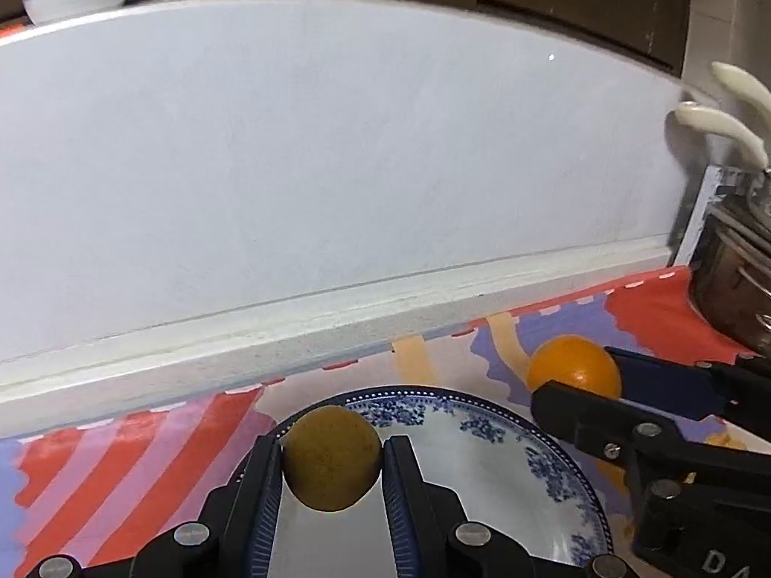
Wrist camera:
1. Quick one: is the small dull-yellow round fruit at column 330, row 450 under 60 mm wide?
yes
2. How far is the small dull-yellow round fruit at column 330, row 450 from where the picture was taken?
4.4 in
